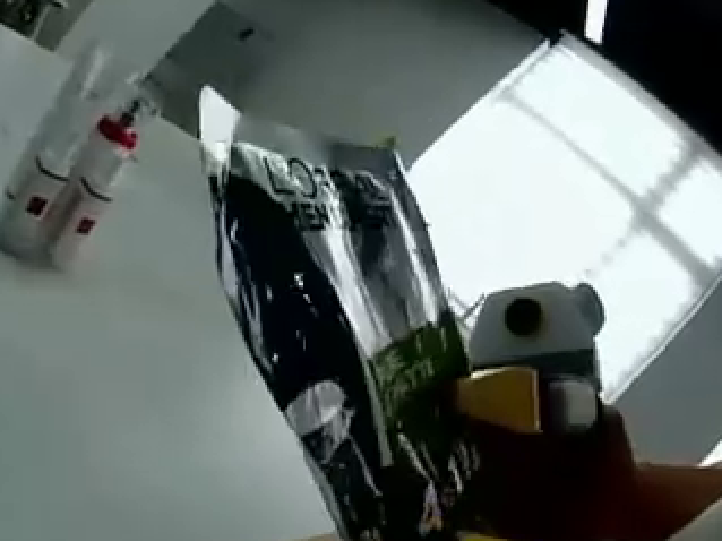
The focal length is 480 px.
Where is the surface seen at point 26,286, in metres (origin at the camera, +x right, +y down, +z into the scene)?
(-0.268, 0.006, 0.314)

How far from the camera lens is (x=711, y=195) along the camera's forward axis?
2259 mm

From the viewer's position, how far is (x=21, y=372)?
24.8cm

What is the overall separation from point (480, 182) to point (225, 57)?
2.058 meters

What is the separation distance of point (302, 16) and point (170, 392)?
3.345 metres

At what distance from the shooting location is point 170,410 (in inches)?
13.71

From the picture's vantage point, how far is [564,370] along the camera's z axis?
253 mm

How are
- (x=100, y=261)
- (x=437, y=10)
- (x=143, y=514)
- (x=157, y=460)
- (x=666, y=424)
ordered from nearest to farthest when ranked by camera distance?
(x=143, y=514) → (x=157, y=460) → (x=100, y=261) → (x=666, y=424) → (x=437, y=10)

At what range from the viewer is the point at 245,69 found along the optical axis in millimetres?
3117

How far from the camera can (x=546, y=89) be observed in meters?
2.650

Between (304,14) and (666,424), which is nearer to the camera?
(666,424)

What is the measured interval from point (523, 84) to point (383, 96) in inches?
34.40

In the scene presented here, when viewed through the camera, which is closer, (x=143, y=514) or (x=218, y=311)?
(x=143, y=514)

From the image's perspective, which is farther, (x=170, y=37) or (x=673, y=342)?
(x=170, y=37)

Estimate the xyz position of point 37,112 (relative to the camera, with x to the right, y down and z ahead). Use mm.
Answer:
(-493, -251, 577)

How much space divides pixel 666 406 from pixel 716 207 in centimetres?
122.0

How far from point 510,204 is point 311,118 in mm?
1342

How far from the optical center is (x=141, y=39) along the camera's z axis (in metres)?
2.437

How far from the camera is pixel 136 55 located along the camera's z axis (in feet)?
8.207

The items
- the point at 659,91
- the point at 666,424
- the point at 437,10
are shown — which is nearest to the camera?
the point at 666,424

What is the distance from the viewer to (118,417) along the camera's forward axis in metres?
0.294

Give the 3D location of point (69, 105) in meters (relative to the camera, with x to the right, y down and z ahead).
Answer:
(-0.233, -0.136, 0.314)

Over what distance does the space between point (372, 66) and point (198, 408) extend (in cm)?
290.1
